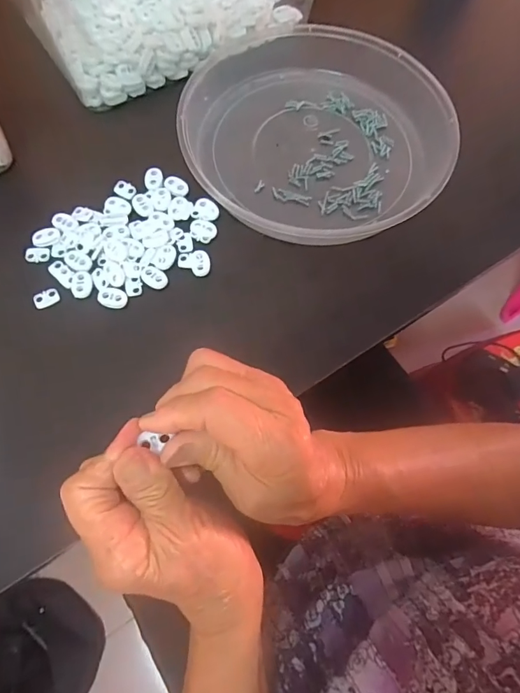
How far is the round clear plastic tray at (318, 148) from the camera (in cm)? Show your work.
Edge pixels: (176, 134), (459, 134)
Actual size ≈ 25.6 cm
Apparent size = 459 − 176 = 283 px
Focal length ≈ 440 px
Depth = focal length × actual size / apparent size = 440 × 25.6 / 283 = 39.8 cm
